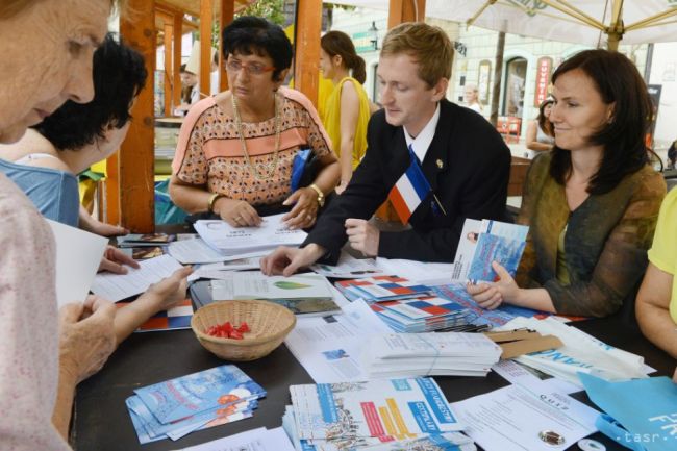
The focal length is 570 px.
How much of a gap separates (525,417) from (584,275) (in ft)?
2.83

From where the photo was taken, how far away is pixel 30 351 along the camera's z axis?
0.58 m

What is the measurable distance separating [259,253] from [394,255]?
0.48 meters

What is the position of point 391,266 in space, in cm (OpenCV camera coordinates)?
(18, 14, 198)

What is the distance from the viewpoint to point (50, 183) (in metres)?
1.50

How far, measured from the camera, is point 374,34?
57.9 feet

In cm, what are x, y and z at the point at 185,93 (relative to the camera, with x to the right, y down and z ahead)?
(-298, -258, 1119)

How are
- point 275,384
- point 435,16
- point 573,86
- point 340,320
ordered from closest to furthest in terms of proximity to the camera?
point 275,384, point 340,320, point 573,86, point 435,16

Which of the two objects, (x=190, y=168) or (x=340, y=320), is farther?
(x=190, y=168)

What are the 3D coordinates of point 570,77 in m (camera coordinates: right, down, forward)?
(0.76, -0.48, 1.87)

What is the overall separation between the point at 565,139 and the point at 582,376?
938mm

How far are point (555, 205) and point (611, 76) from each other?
17.4 inches

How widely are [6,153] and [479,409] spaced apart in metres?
1.38

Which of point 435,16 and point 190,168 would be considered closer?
point 190,168

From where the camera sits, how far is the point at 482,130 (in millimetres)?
2117

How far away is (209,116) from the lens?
2.52m

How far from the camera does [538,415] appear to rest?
1.11 m

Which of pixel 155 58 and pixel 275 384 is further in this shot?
pixel 155 58

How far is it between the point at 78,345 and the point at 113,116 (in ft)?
2.87

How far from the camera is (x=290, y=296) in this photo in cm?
158

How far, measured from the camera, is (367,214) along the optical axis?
94.7 inches

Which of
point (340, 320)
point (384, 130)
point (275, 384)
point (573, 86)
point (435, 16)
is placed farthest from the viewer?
point (435, 16)

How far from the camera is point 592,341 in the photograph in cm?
146
